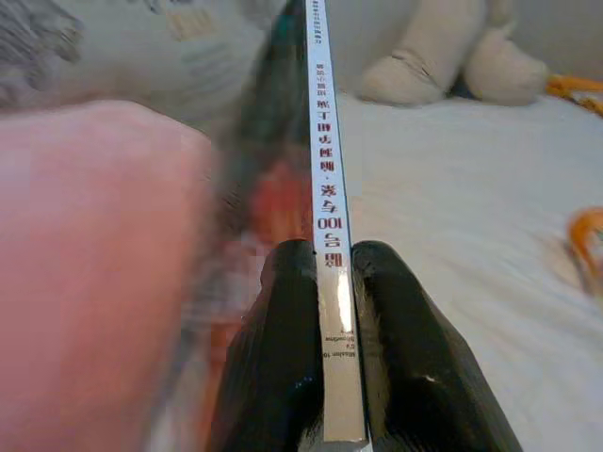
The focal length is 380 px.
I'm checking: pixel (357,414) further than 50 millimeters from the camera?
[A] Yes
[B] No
A
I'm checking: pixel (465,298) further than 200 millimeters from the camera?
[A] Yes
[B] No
A
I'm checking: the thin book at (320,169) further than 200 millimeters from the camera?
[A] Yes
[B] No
B
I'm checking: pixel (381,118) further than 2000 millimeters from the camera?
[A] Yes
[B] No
B
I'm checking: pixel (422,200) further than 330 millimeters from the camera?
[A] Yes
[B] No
A
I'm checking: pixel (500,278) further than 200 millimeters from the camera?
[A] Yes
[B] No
A
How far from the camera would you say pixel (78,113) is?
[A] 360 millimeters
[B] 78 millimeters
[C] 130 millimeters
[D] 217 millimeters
A
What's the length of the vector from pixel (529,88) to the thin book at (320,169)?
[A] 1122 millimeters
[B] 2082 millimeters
A
